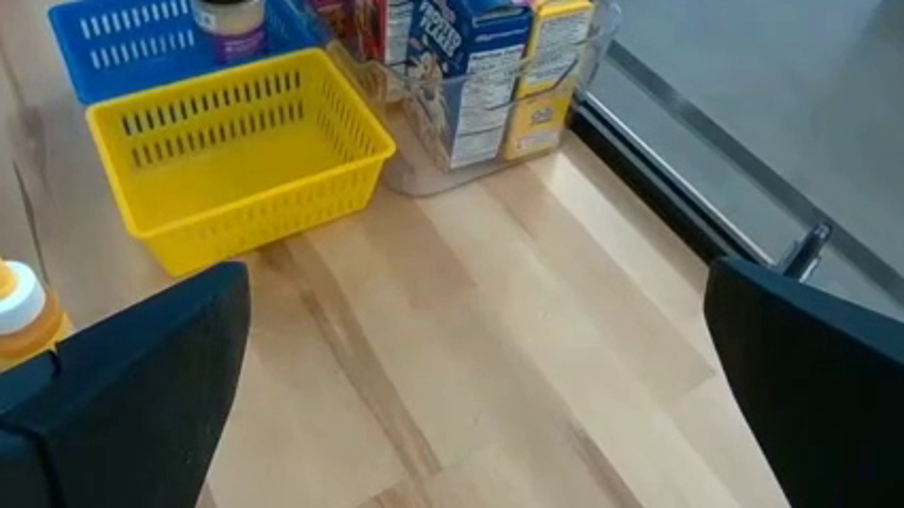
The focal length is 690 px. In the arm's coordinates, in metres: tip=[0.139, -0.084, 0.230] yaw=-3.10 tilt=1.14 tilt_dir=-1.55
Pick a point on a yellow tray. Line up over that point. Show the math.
Yellow tray: at (247, 149)
Going straight down, the gripper lands: below the picture
Gap right in the picture ≈ -0.120 m
Gap up in the picture ≈ 0.281 m
Picture right, in the arm's axes = (cos(yaw), sin(yaw)) = (cos(-3.10), sin(-3.10)) = (-0.999, -0.042)
Picture up, in the arm's axes = (-sin(yaw), cos(yaw)) = (0.042, -0.999)
Move = gap right · picture right + gap up · picture up = -0.120 · (-0.999, -0.042) + 0.281 · (0.042, -0.999) = (0.132, -0.276) m
New position = tip + move = (0.139, -0.084) + (0.132, -0.276) = (0.271, -0.360) m
Length of the move = √(0.132² + (-0.276)²) = 0.306 m
Lined up before moving (within 0.02 m)? 0.306 ≥ 0.02, so no
